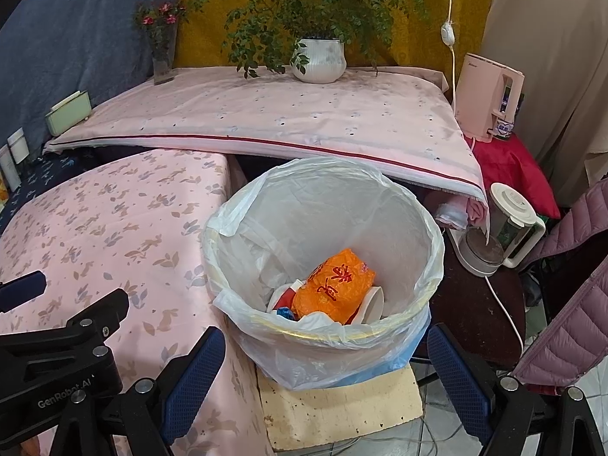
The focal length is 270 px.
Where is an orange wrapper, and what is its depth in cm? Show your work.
Location: (334, 285)
Edge pixels: (311, 273), (356, 312)
Apparent size = √((356 - 311)² + (312 - 273)²) = 60 px
Actual size ≈ 9.1 cm
Distance from the camera = focal length × actual size / apparent size = 270 × 9.1 / 60 = 41.0 cm
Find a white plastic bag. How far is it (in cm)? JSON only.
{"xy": [325, 208], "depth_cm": 38.6}
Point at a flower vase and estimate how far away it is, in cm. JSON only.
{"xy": [163, 58], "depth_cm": 74.2}
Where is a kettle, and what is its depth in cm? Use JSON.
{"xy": [502, 230], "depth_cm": 52.9}
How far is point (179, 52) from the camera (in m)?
0.831
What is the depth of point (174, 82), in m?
0.759
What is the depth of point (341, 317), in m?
0.393
